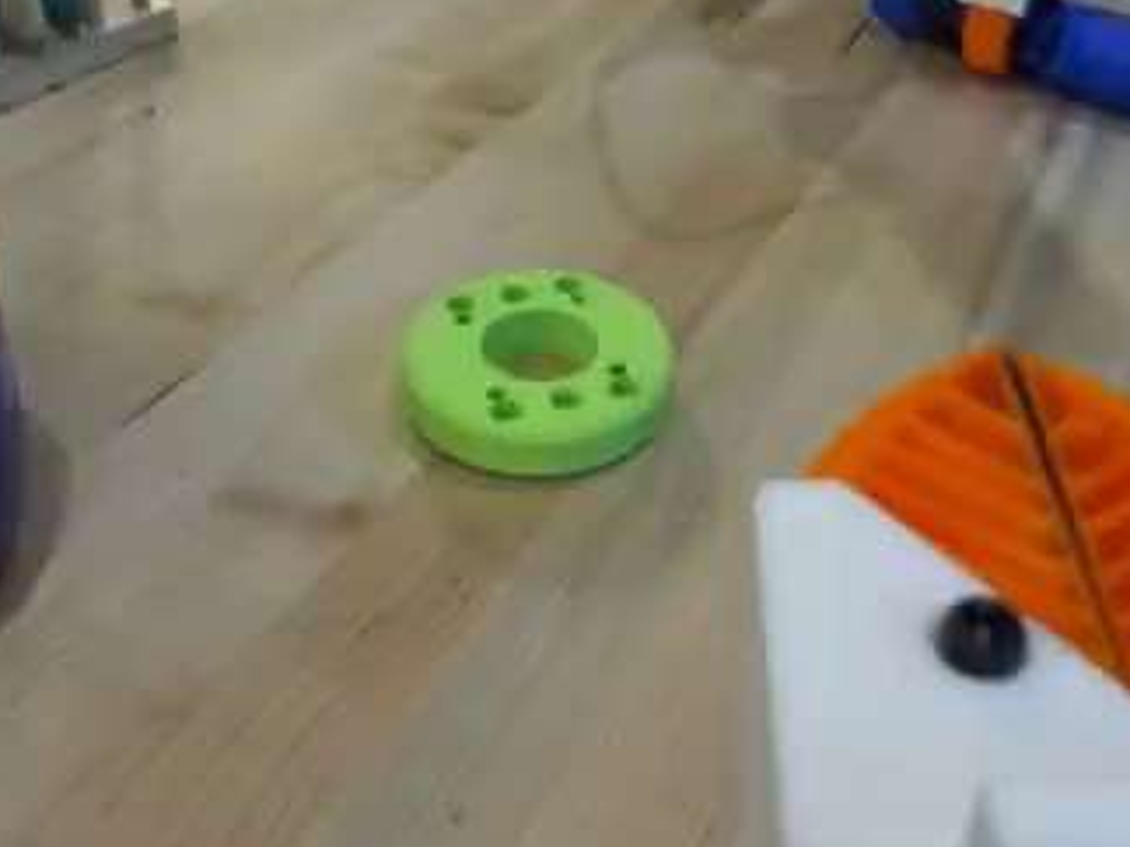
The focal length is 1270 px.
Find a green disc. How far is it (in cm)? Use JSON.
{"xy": [537, 365], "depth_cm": 42.9}
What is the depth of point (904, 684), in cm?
10.6
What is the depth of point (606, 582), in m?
0.367
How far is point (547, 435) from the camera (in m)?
0.385
